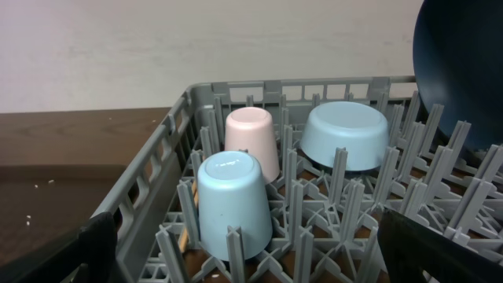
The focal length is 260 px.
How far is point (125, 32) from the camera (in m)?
0.549
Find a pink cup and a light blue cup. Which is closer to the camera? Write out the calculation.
Pink cup: pixel (248, 123), depth ≈ 29.5 cm
Light blue cup: pixel (231, 185), depth ≈ 20.7 cm
Compare the depths: 20.7 < 29.5
Closer: light blue cup
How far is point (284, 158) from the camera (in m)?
0.375
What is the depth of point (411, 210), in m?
0.231
